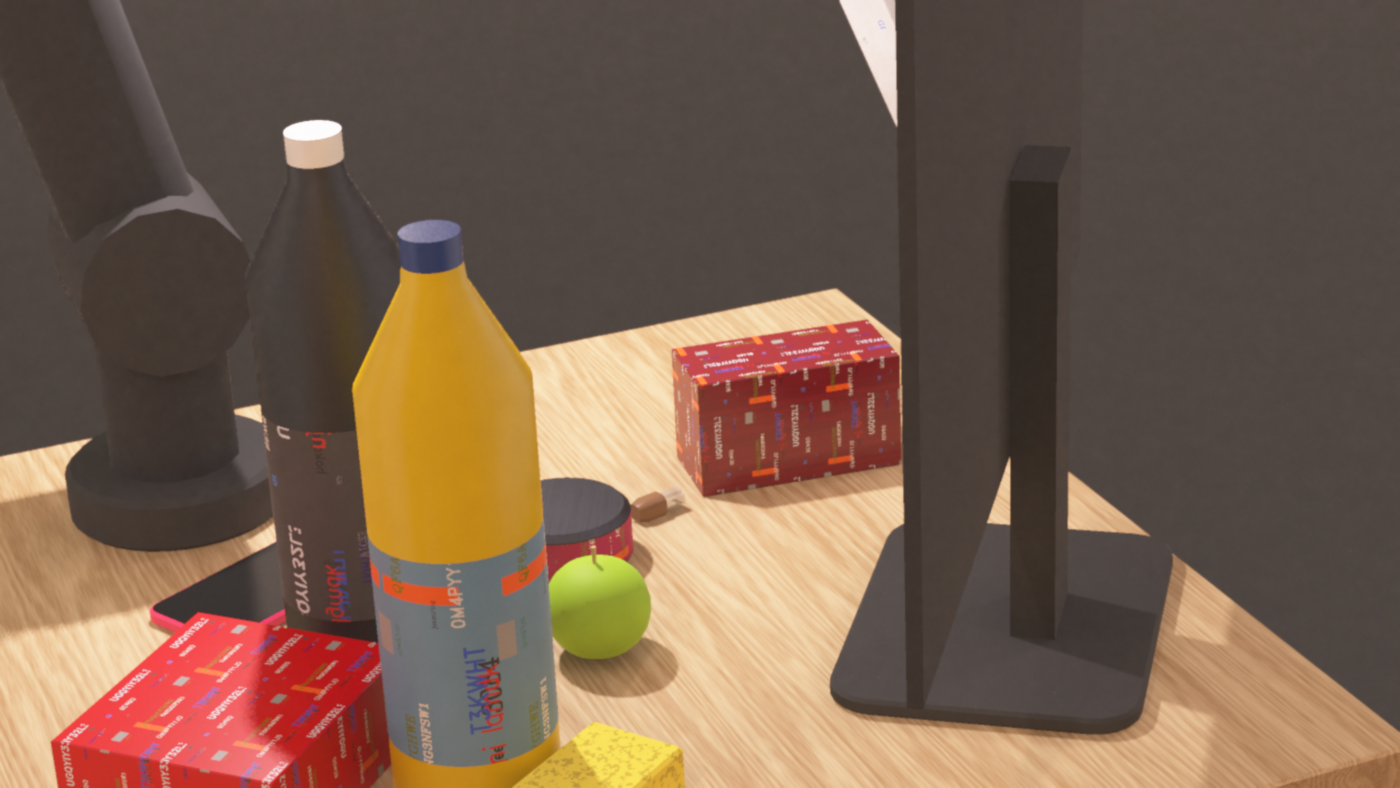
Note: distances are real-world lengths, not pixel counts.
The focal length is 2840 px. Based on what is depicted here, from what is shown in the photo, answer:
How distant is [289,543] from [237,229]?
2.945 meters

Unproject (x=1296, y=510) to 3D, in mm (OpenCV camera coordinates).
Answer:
(716, 140, 3414)

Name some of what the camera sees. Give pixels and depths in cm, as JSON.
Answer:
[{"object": "bottle", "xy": [310, 372], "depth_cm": 151.1}, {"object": "box", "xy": [787, 407], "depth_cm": 177.4}]

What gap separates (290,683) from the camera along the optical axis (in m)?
1.478

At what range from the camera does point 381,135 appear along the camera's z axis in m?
4.834

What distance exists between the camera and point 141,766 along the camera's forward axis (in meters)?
1.419

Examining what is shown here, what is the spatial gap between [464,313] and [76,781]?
32.2 cm

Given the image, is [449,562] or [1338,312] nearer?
[449,562]

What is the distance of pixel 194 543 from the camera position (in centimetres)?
174.5

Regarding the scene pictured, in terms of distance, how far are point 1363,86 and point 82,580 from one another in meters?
3.522

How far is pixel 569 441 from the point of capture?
186.7 centimetres

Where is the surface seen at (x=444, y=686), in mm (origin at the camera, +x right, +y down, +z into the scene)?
(-127, 145, 1409)

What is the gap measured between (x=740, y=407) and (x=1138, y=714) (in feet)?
1.200

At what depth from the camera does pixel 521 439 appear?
1.378 m

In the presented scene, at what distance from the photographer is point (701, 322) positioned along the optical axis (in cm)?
204.1

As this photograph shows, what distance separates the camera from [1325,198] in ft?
14.312

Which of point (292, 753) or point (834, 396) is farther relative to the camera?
point (834, 396)

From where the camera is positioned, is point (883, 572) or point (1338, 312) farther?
point (1338, 312)
